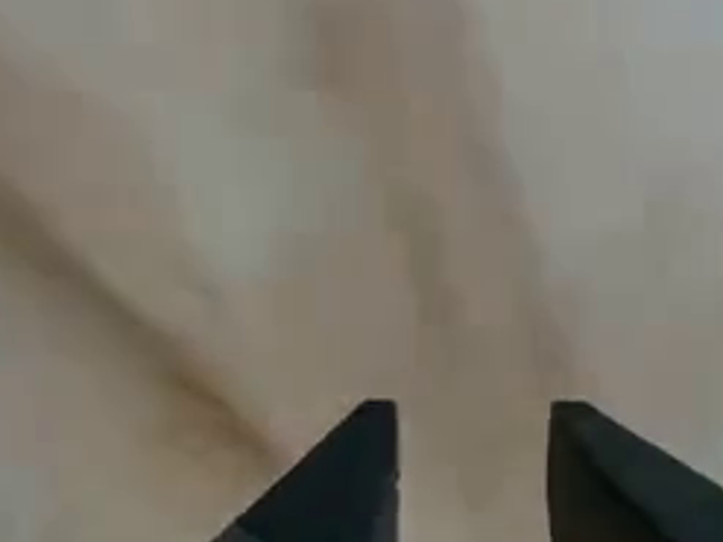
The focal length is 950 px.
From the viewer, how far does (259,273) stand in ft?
0.52

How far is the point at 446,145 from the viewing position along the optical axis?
0.517 ft

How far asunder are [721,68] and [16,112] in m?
0.12

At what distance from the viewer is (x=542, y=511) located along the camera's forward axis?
0.513 ft

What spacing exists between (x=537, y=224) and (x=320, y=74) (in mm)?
44

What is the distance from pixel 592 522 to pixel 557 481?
0.01 meters

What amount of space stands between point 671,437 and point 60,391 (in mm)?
102

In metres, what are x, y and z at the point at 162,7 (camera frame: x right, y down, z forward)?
(-0.033, -0.044, 0.160)

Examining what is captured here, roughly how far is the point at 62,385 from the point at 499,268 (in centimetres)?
7.5

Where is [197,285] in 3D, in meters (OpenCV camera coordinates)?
(-0.027, 0.003, 0.159)

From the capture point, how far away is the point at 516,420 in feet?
0.51

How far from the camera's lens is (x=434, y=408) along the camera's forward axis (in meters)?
0.16

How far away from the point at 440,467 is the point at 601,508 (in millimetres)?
75

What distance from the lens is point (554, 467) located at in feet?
0.33

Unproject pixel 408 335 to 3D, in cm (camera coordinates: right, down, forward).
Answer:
(0.8, 1.1, 15.8)

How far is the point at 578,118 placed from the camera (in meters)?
0.16

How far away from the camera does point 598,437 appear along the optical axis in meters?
0.09

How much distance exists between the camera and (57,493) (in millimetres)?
160
